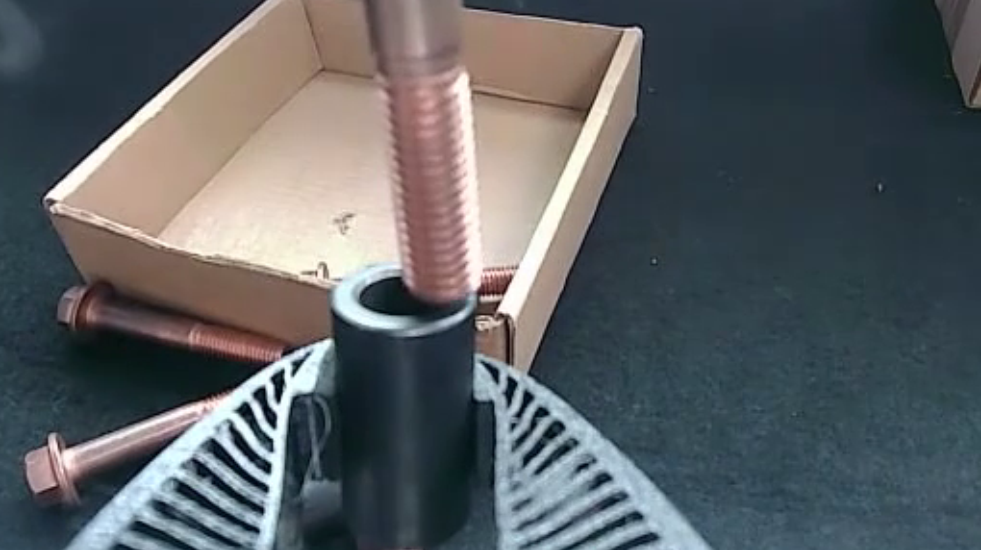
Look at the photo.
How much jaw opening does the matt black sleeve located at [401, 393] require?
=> My estimate is 1.9 centimeters.
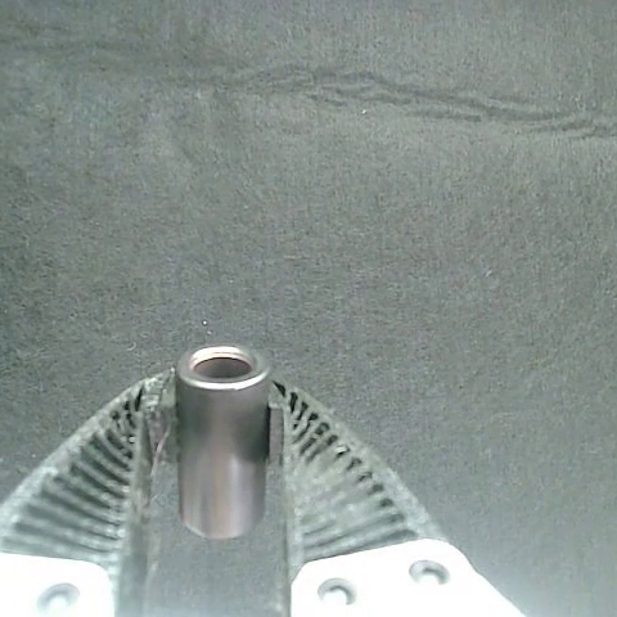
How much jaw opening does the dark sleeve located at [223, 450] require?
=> My estimate is 2.0 centimeters.
